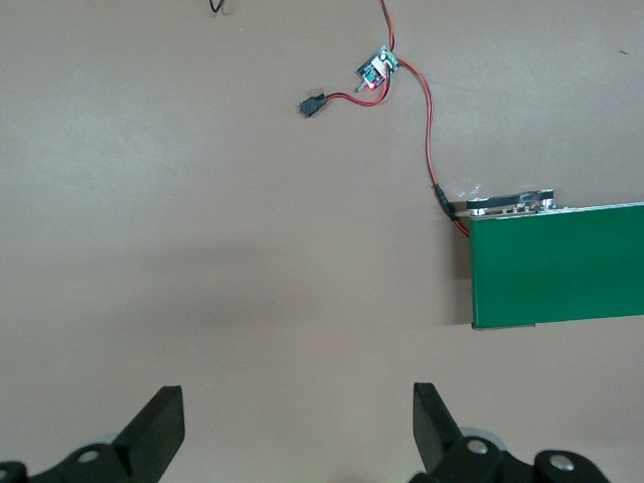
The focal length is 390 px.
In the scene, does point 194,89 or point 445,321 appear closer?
point 194,89

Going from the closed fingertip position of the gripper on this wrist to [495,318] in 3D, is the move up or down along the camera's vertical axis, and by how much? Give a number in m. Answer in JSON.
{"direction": "down", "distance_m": 0.036}

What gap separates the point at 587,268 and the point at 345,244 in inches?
12.75

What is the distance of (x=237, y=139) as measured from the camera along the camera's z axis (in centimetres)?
56.2

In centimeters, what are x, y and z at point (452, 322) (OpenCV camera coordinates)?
(19.6, 11.8, 60.1)

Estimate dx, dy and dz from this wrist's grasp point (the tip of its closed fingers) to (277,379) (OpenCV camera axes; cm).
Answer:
(-6.8, 15.6, 47.0)

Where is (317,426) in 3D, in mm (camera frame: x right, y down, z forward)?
(-13, 301, 647)

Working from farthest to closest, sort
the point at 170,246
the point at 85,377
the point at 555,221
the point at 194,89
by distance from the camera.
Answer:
the point at 85,377
the point at 170,246
the point at 194,89
the point at 555,221

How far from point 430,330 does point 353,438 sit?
0.227m

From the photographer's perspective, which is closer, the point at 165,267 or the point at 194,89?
the point at 194,89

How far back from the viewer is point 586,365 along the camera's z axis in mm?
604

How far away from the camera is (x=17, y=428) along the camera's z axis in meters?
0.675

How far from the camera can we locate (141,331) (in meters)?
0.628

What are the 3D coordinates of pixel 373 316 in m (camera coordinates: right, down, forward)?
(0.075, 0.110, 0.606)

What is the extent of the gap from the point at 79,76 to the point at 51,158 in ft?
0.420

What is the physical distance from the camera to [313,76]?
1.772 feet

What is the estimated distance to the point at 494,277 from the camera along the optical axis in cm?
51.6

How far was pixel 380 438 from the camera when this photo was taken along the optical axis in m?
0.646

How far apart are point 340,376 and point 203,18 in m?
0.566

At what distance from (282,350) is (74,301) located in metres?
0.344

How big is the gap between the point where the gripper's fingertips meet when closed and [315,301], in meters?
0.442

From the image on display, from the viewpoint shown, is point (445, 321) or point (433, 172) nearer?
point (433, 172)

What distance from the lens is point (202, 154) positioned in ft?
1.865

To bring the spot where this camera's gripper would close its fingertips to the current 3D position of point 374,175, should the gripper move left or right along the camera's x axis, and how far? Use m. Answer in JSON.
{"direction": "right", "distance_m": 0.082}

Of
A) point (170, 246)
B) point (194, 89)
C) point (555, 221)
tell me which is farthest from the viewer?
point (170, 246)

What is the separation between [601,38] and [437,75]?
0.217m

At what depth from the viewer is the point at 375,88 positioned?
537 mm
